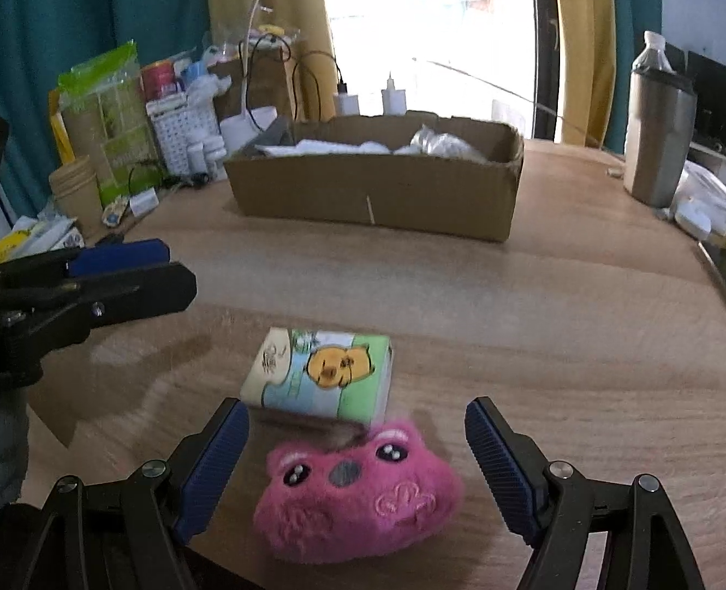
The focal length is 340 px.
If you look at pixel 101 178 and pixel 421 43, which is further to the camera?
pixel 421 43

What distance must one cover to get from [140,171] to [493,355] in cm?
52.1

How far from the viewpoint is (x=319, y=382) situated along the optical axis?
0.465ft

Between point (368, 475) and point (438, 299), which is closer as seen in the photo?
point (368, 475)

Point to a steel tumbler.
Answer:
(656,138)

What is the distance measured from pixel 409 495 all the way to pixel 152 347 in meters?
0.199

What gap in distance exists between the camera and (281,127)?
31.8 centimetres

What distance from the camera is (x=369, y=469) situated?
108 mm

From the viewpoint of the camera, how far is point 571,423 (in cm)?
13.3

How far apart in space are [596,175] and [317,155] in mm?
359

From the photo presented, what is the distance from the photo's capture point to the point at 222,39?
1.475 ft

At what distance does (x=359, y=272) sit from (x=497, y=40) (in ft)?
5.342

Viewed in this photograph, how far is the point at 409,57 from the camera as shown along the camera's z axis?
1.556 meters

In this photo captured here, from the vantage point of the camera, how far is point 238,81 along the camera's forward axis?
45.1 cm

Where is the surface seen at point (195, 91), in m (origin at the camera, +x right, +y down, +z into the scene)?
(-0.249, -0.311, 0.395)

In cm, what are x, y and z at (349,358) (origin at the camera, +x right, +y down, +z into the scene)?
(-0.6, 2.8, 15.0)

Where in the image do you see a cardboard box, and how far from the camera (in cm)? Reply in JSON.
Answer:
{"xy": [378, 193], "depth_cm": 25.3}

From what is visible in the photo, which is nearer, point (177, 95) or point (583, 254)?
point (583, 254)

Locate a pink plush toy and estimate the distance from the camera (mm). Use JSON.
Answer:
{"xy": [359, 490], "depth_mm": 99}

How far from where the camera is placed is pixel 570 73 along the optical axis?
2.198 ft
